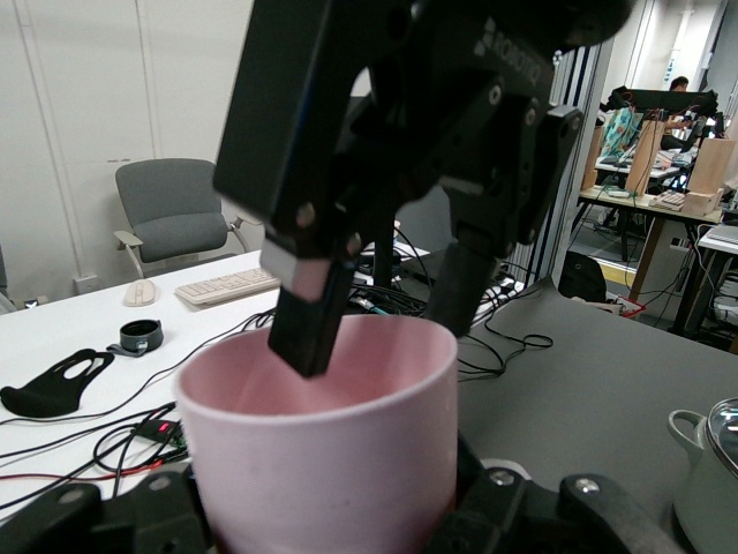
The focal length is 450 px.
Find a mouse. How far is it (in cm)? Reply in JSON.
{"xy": [142, 291], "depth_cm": 104.0}
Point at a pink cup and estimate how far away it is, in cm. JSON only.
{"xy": [334, 462], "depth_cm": 8.8}
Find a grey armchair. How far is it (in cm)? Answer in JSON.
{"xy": [170, 201], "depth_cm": 200.9}
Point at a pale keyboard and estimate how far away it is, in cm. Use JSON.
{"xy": [245, 283], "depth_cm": 111.5}
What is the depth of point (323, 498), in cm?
9.1
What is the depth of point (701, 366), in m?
0.902
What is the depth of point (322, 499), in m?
0.091
